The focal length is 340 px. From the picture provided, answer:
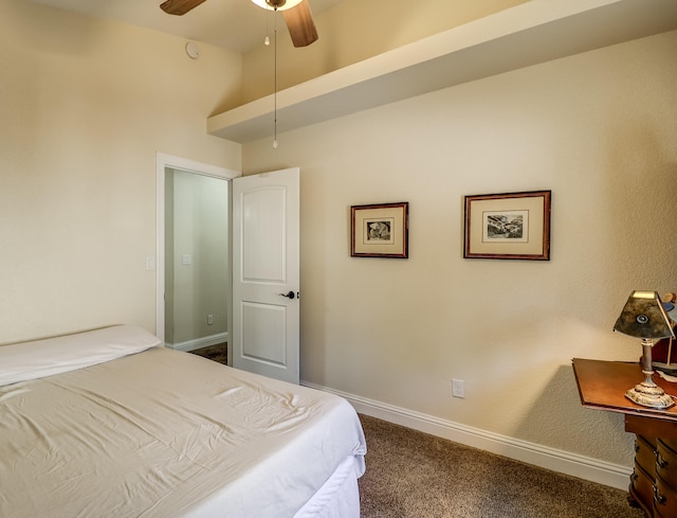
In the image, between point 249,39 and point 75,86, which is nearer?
point 75,86

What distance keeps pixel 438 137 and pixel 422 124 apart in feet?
0.53

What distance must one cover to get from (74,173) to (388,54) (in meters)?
2.27

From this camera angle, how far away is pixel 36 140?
86.4 inches

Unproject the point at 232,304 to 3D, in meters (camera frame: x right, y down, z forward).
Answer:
(-1.09, 0.47, 3.48)

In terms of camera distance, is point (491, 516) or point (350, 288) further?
point (350, 288)

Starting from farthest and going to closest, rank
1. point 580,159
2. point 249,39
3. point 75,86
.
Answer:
point 249,39 → point 75,86 → point 580,159

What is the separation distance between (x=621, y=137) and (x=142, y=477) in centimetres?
264

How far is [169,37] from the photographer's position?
2.87 metres

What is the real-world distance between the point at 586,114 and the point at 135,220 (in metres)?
3.15

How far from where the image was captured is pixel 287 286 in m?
3.01

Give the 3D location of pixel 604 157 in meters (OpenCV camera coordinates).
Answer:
(1.47, -0.56, 1.88)

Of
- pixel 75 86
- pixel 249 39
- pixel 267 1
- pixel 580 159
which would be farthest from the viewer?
pixel 249 39

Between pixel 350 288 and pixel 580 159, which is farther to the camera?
pixel 350 288

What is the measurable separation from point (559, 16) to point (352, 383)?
267cm

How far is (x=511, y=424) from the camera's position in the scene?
7.04 ft

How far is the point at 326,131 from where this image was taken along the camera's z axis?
290 centimetres

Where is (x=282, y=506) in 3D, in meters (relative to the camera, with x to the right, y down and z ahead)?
(-0.18, 0.80, 1.10)

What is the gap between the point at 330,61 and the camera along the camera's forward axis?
277 centimetres

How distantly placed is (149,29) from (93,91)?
745mm

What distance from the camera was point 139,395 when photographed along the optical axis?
5.35ft

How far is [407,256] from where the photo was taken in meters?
2.51

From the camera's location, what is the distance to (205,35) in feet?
9.80
